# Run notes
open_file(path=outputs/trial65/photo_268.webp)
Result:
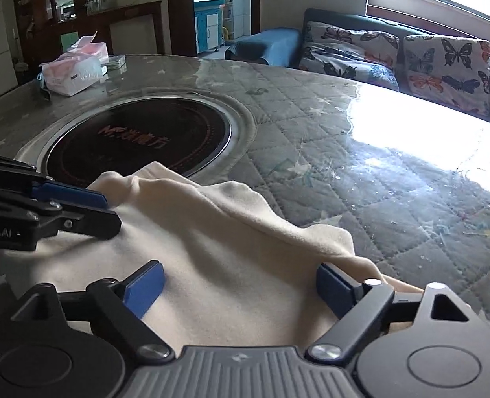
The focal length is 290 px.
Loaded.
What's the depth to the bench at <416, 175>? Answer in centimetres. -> 26.5 centimeters.
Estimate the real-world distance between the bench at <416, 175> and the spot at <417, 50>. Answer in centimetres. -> 166.7 centimeters.
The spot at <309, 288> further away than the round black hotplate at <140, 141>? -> No.
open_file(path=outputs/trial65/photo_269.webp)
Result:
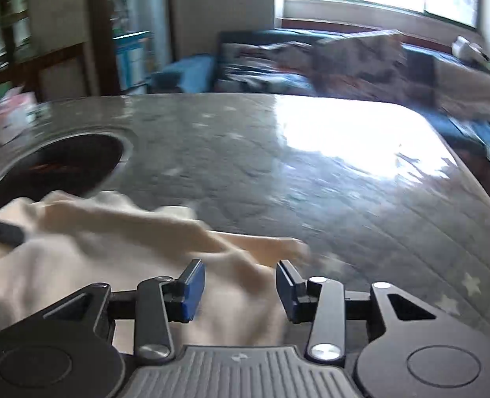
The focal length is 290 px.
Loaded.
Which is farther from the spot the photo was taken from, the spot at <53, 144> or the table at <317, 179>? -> The spot at <53, 144>.
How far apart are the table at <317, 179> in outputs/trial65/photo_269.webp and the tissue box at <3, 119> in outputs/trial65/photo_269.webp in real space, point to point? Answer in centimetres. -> 62.2 centimeters.
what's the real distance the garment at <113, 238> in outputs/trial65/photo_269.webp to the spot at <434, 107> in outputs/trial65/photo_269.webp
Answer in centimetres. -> 204.5 centimeters.
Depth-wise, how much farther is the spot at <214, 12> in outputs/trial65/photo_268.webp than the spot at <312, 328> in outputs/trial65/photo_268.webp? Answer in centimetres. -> 273.4 centimeters.
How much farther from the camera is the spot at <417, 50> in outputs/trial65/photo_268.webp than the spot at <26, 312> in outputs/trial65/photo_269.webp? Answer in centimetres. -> 123.7 centimeters.
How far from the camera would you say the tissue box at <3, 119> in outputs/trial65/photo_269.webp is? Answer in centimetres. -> 44.6 centimeters.
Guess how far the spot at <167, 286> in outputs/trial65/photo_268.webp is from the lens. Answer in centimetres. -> 15.5 centimeters.
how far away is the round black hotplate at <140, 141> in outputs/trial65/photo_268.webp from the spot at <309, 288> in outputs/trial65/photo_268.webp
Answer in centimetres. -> 25.6 centimeters.
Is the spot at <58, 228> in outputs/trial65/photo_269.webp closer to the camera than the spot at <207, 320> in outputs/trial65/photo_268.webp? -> No.
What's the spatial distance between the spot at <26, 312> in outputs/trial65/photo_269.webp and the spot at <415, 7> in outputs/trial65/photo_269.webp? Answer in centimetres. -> 312.3 centimeters.
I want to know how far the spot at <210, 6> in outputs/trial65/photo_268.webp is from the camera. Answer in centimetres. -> 269.2 centimeters.
